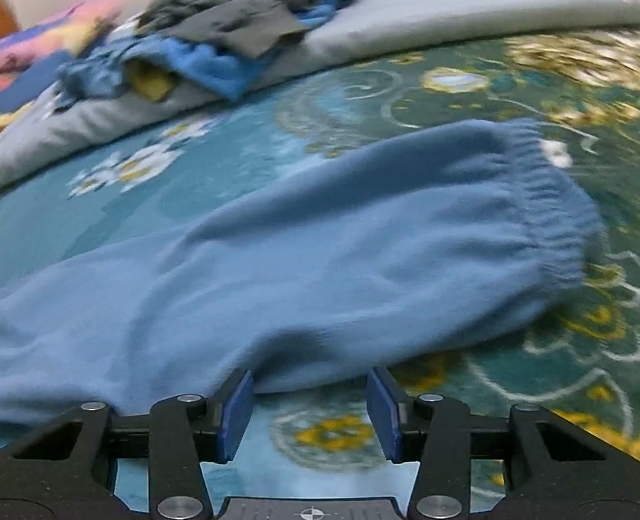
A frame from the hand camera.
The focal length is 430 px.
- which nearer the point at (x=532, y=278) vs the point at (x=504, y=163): the point at (x=532, y=278)
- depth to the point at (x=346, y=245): 10 inches
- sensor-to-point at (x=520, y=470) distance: 3 inches
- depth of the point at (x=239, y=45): 19 inches
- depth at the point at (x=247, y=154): 16 inches
